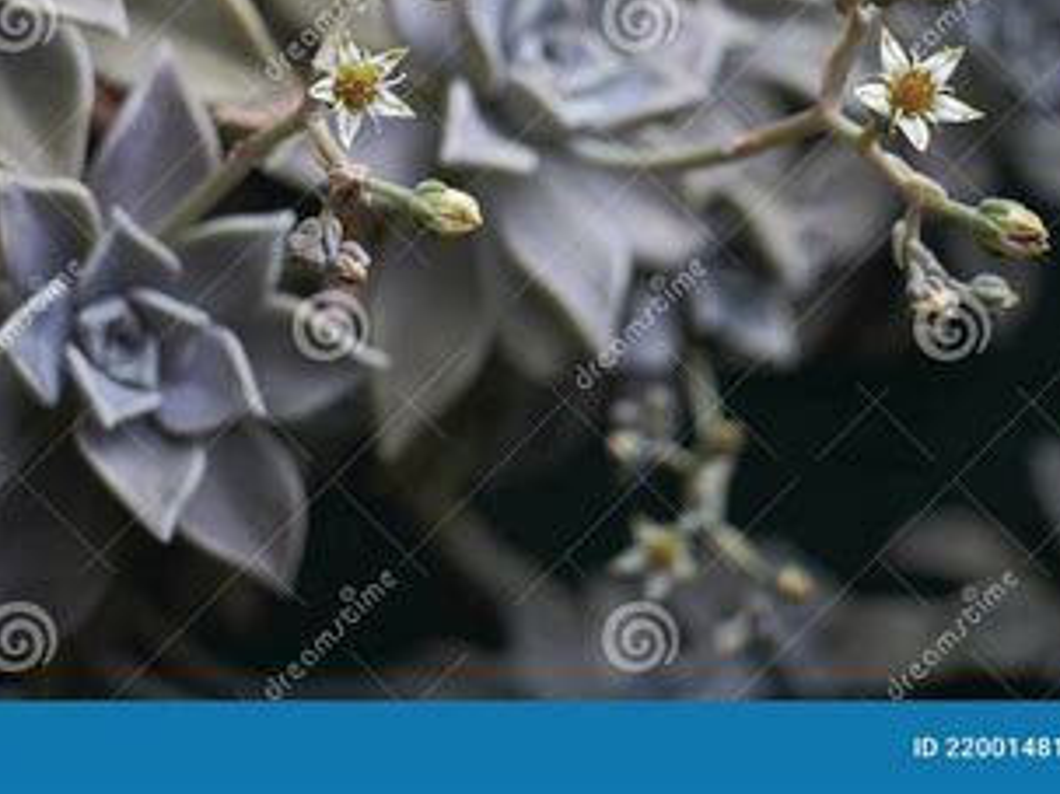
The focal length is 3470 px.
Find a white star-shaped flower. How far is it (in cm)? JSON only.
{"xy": [914, 92], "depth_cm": 47.8}
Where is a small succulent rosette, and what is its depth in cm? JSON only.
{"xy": [89, 376], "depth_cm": 49.6}
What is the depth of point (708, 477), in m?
0.562
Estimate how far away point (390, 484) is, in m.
0.558
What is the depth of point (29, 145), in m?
0.502
